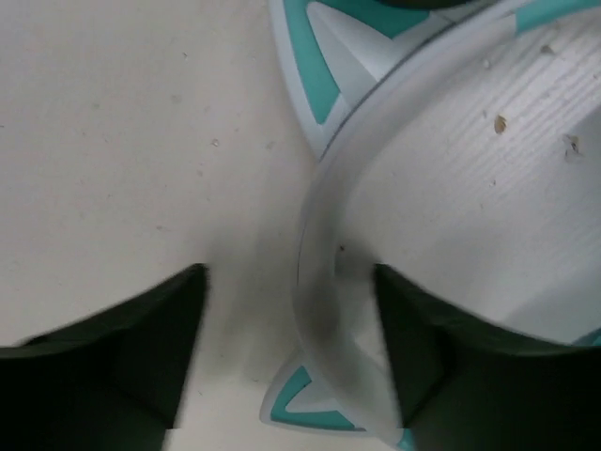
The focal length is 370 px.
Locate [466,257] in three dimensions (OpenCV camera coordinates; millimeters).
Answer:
(64, 11, 143)

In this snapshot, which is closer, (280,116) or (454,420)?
(454,420)

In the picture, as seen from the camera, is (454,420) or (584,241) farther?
(584,241)

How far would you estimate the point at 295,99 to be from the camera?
0.12m

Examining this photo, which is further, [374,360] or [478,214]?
[374,360]

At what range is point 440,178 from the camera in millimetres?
131

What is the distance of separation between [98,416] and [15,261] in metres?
0.13

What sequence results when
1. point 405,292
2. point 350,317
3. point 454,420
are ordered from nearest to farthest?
point 454,420 → point 405,292 → point 350,317

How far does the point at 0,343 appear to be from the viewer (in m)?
0.19

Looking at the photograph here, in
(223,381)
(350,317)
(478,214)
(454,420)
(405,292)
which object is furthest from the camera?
(223,381)

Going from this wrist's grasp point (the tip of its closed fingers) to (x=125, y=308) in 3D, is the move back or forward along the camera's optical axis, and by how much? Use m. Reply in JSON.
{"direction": "back", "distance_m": 0.052}

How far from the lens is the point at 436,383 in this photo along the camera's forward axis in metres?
0.08

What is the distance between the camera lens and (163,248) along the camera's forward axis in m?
0.15

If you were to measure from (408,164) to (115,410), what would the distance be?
112mm

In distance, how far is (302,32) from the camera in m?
0.11

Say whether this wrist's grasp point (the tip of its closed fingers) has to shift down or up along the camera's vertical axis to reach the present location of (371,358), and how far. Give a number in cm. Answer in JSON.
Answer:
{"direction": "down", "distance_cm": 4.2}

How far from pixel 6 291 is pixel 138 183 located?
94 millimetres

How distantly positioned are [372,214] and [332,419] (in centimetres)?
9.2

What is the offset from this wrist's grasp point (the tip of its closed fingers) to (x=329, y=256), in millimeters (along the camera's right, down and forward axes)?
(16, -7, -9)

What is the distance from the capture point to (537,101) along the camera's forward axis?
117 millimetres

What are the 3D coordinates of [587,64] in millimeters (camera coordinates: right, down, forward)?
(87, -51, 112)

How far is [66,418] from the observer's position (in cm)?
6.6

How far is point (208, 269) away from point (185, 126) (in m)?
0.06

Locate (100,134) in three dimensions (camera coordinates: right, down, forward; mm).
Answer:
(-75, -36, 135)

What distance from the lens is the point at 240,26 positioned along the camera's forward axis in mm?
116

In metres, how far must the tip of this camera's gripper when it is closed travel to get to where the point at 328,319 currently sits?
0.03

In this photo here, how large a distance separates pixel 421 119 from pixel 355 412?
0.376 feet
